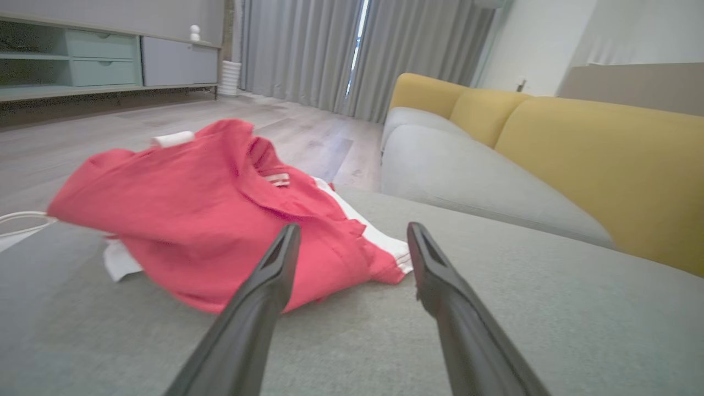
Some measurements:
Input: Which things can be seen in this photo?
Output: Red and white garment, sofa, curtains, low cabinet, gripper fingers
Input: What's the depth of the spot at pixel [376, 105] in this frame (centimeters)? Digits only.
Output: 348
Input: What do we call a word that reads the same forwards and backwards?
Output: It is called a palindrome.
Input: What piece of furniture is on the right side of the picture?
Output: A sofa
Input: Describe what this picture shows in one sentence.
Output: A gripper's two dark fingers point toward a crumpled red and white garment on a grey surface in a living room with a yellow and grey sofa.
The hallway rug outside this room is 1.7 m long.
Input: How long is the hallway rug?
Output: 1.7 m
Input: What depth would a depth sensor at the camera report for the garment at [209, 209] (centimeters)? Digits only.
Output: 19
